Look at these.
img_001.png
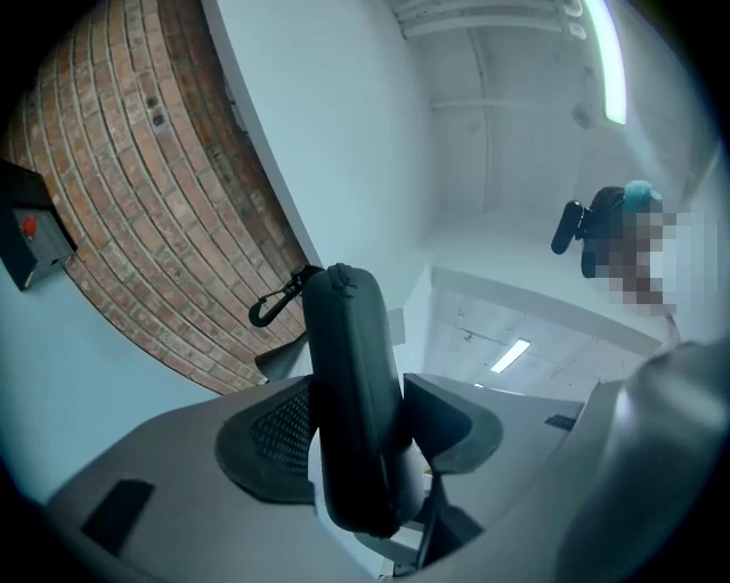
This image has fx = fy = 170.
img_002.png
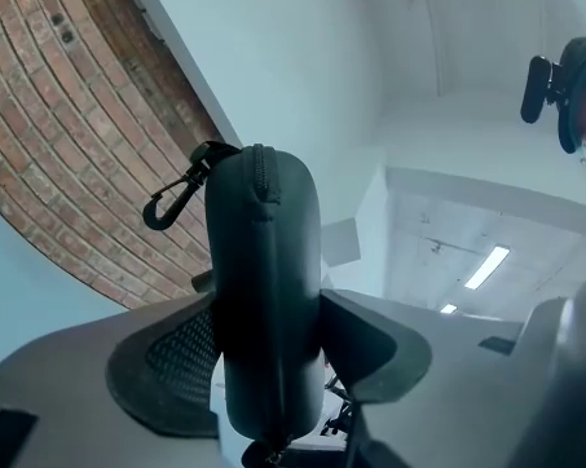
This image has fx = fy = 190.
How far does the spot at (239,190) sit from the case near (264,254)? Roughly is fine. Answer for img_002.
About 3 cm
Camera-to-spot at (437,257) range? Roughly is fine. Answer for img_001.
About 130 cm
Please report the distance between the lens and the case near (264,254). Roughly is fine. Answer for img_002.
About 9 cm
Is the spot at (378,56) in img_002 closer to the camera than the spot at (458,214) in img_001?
Yep
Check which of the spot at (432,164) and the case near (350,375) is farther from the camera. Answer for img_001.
The spot at (432,164)
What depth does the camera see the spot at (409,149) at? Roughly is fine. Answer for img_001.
About 95 cm
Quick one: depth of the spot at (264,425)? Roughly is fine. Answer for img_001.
About 6 cm
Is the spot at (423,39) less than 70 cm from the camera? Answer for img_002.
Nope
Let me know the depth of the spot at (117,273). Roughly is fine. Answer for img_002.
About 50 cm
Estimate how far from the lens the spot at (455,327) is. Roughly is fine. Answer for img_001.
About 294 cm
